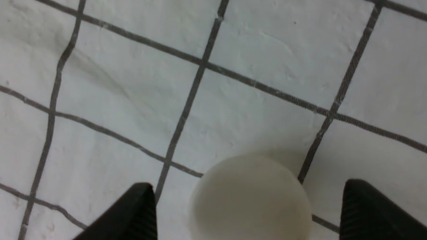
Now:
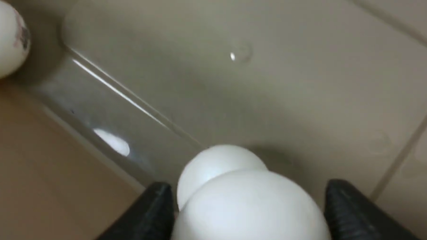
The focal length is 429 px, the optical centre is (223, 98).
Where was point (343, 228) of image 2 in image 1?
on the gripper
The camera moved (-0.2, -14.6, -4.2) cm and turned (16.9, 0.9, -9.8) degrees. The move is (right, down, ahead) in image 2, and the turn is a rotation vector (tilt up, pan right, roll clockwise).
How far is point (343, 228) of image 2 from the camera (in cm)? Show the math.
Match in image 1: it moves with the camera, so can't triangulate
Estimated depth ≈ 9.6 cm
